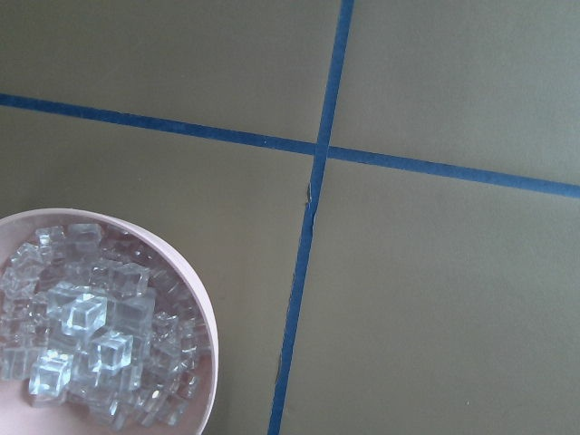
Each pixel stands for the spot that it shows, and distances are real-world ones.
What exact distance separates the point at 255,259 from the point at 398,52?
0.210 meters

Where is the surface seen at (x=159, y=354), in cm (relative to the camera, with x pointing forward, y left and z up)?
(31.6, 9.9, -10.5)

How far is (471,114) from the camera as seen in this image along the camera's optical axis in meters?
0.343

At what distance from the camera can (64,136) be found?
361 millimetres

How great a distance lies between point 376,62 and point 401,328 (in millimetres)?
225

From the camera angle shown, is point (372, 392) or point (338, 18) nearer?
point (338, 18)

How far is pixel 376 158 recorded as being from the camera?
0.351m

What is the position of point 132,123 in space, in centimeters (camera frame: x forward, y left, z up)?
(35.8, 13.5, 7.9)

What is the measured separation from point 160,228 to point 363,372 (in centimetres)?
21.8

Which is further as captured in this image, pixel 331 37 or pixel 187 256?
pixel 187 256

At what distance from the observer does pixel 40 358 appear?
307 millimetres

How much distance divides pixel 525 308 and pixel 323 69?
0.265m

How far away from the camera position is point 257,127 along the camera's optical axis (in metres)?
0.353

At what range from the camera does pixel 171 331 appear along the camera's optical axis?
0.316m

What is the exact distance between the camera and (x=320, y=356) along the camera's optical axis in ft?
1.212

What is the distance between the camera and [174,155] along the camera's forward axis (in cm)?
35.9

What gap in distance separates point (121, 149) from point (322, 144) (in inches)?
6.76

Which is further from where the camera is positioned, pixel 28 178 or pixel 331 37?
pixel 28 178

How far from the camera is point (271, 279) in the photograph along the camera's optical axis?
0.365 meters

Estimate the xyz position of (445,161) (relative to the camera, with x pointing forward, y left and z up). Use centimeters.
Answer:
(34.8, -12.8, 4.5)
